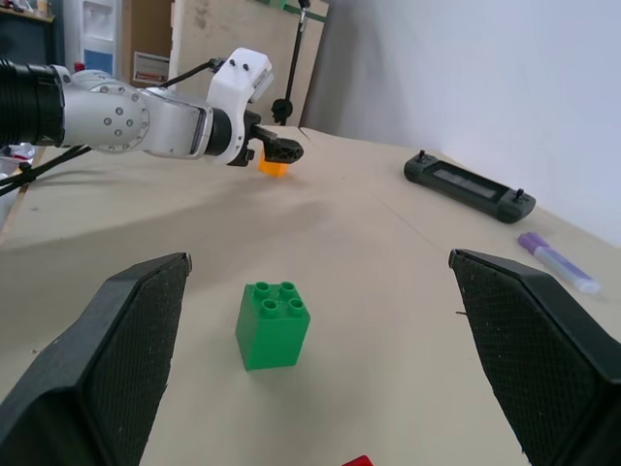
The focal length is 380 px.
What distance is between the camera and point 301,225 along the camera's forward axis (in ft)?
1.300

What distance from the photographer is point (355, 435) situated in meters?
0.198

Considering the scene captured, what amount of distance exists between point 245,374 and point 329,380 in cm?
5.0

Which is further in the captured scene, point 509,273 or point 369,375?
point 369,375

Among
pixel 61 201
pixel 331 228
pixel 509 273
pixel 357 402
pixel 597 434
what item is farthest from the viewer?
pixel 331 228

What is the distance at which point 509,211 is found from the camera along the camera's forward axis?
573mm

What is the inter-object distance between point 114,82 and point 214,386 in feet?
0.756

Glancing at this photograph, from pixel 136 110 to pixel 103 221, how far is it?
94mm

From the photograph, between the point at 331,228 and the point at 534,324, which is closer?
the point at 534,324

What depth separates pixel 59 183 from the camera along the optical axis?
1.144ft

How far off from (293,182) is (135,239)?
0.243m

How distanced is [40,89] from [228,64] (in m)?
0.178

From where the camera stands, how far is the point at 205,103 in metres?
0.355

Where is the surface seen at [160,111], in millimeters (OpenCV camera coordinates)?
(-119, -98, 312)

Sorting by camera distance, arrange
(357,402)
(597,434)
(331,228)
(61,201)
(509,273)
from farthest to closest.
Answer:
1. (331,228)
2. (61,201)
3. (357,402)
4. (509,273)
5. (597,434)

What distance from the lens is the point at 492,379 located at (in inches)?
3.25

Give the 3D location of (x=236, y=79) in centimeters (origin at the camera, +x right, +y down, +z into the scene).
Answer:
(-6.8, -14.8, 37.4)

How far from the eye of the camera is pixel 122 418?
6.4 cm

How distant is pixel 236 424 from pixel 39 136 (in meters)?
0.231

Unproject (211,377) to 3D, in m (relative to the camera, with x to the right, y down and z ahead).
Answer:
(-0.052, 0.080, 0.208)

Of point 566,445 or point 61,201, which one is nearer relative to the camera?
point 566,445

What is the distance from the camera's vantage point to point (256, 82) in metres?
0.385

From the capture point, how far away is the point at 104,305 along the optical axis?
69 mm
